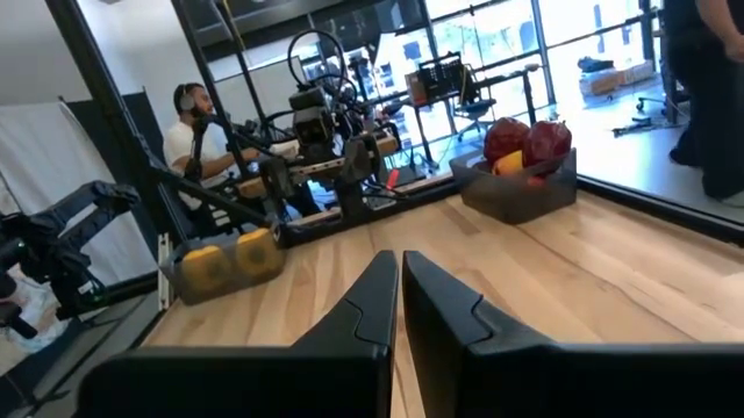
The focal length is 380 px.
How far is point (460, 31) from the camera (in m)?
3.530
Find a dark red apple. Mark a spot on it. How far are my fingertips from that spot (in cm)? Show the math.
Where the fingertips would meet: pixel (405, 273), depth ≈ 10.9 cm
Dark red apple: pixel (507, 132), depth ≈ 60.7 cm
Ahead = object depth - fingertip depth = 60.7 - 10.9 = 49.8 cm
Right of the fingertips ≈ 21.2 cm
Down from the fingertips ≈ -14.0 cm
Total distance = √(ahead² + right² + down²) = √(49.8² + 21.2² + (-14.0)²) = 55.9 cm
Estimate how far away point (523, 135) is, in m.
0.588
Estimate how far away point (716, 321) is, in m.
0.301
